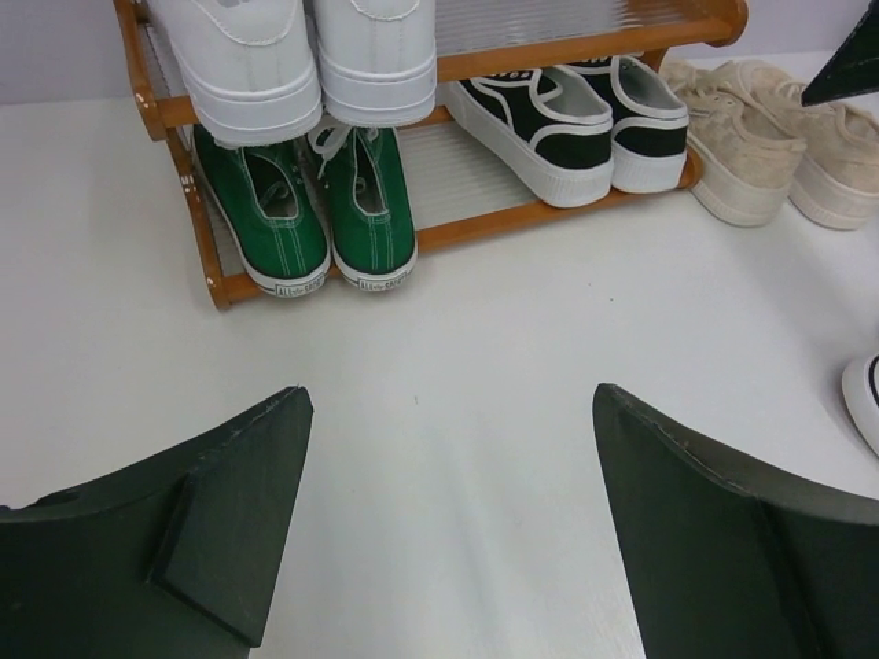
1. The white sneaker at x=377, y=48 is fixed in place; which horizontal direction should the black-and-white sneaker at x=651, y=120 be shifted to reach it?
Left.
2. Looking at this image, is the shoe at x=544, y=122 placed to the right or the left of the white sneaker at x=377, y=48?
Right.
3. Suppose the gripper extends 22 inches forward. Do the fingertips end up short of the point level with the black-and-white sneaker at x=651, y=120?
No.
